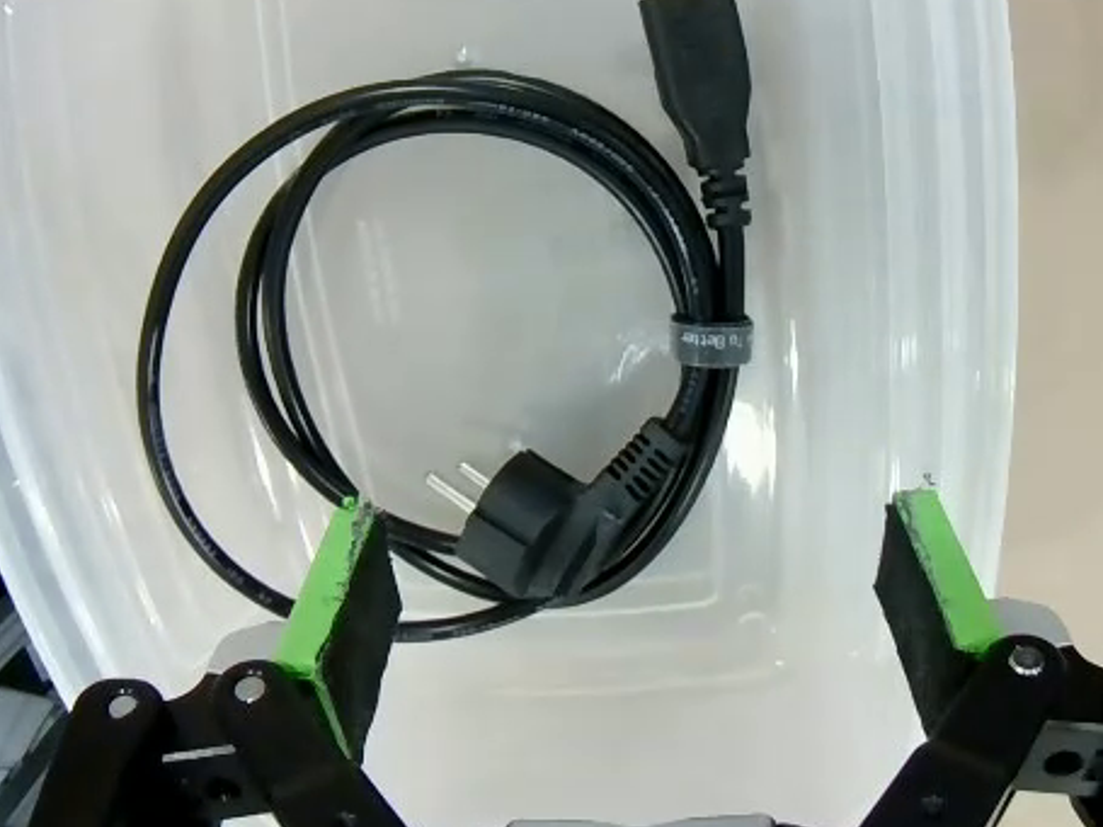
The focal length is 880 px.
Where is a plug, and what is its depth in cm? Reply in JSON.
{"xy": [539, 534], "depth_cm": 21.9}
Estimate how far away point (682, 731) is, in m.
0.303
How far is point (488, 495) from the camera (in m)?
0.224
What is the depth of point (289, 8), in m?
0.229
